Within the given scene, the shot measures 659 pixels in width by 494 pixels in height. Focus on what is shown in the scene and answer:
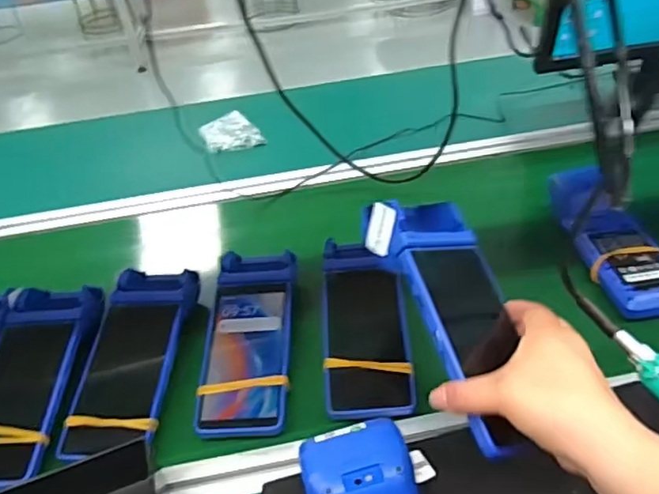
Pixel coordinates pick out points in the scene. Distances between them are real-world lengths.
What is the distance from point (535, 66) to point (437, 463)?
656 mm

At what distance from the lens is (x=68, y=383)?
0.574 m

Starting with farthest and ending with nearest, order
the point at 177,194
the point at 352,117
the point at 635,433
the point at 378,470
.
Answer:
the point at 352,117, the point at 177,194, the point at 378,470, the point at 635,433

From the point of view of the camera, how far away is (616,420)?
355 mm

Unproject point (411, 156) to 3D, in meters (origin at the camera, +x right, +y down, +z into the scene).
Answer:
(0.112, -0.123, 0.807)

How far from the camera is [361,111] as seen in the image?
1.253 meters

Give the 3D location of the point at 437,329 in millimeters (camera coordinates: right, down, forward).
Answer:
(79, 60, 436)

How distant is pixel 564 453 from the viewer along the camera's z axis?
36.0cm

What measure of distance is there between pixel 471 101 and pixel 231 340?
58.3 centimetres

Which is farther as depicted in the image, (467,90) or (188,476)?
(467,90)

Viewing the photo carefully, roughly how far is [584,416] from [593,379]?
2.7cm

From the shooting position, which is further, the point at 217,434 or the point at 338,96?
the point at 338,96

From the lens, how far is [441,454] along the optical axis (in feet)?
1.623

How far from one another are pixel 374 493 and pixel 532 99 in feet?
2.291

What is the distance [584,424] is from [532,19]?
84.1cm

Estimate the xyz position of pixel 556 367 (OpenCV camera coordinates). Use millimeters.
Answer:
(145, 77, 381)

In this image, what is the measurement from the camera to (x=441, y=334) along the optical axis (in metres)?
0.434

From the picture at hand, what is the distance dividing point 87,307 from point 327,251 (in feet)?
0.847

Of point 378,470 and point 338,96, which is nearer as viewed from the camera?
point 378,470

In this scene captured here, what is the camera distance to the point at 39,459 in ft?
1.750

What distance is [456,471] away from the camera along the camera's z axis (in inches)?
19.14

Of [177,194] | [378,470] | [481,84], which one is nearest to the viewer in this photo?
[378,470]

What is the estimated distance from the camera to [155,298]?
0.630 m
